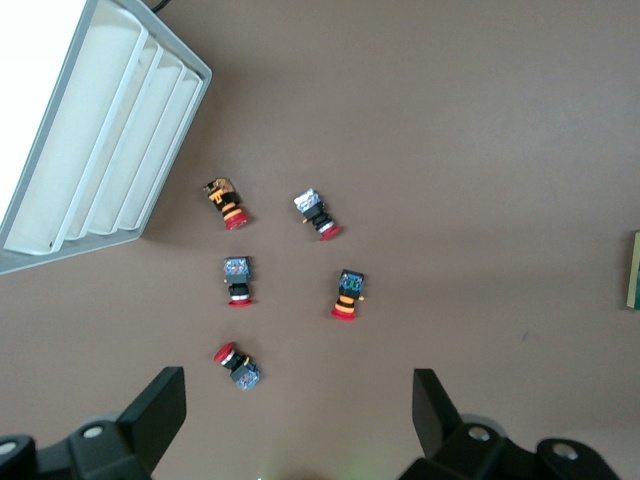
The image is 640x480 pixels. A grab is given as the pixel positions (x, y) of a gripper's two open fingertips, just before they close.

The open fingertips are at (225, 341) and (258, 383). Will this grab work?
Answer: Yes

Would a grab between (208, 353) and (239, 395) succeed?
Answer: No

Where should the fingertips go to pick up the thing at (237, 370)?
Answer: [[226, 374], [252, 354]]

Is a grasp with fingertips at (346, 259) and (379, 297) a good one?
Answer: No

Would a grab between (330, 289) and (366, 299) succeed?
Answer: Yes

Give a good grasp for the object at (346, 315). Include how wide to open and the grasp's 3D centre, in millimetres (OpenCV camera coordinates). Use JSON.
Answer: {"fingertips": [[331, 288], [365, 297]], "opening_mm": 56, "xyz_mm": [41, 78, 621]}

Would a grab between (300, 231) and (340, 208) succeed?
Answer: Yes

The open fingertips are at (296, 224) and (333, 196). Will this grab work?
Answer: Yes

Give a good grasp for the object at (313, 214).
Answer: [[303, 223], [331, 205]]

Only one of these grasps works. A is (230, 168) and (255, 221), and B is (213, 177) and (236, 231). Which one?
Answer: B

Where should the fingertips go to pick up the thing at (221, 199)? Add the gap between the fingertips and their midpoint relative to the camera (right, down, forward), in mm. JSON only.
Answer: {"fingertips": [[214, 210], [243, 194]], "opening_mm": 52, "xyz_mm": [-146, -65, 603]}

